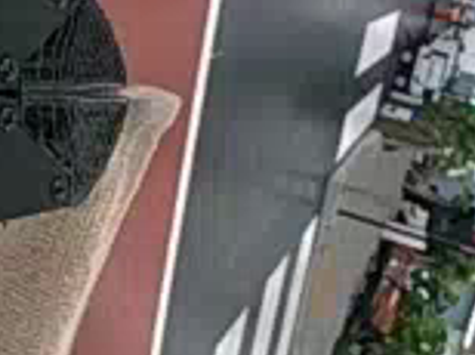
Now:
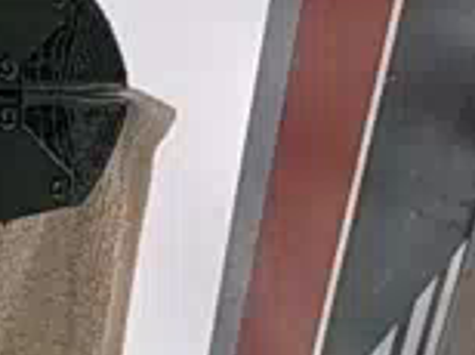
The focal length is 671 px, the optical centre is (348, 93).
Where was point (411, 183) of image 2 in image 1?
[252, 162]
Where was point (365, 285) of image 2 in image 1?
[208, 271]
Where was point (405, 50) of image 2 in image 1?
[234, 23]
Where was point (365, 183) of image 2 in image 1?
[198, 165]
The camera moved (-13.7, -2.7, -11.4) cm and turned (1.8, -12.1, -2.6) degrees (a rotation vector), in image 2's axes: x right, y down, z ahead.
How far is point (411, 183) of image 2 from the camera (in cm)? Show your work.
Match in image 1: (252, 162)
Lens distortion: small
Corrected for the turn = (252, 162) rotated by (-1.8, 12.1, 2.6) degrees = (391, 182)
Parallax in x = 391 - 411 = -20 px
Pixels from centre = 391 - 348 = 43 px
Depth = (focal length * move right - pixels from centre * move ahead) / parallax = (671 * (-13.7) - 43 * (-11.4)) / (-20) = (-9192.7 - (-490.2)) / (-20) = -8702.5 / (-20) = 435.1 cm
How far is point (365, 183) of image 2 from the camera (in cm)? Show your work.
Match in image 1: (198, 165)
Lens distortion: small
Corrected for the turn = (198, 165) rotated by (-1.8, 12.1, 2.6) degrees = (338, 181)
Parallax in x = 338 - 365 = -27 px
Pixels from centre = 338 - 348 = -10 px
Depth = (focal length * move right - pixels from centre * move ahead) / parallax = (671 * (-13.7) - (-10) * (-11.4)) / (-27) = (-9192.7 - 114) / (-27) = -9306.7 / (-27) = 344.7 cm
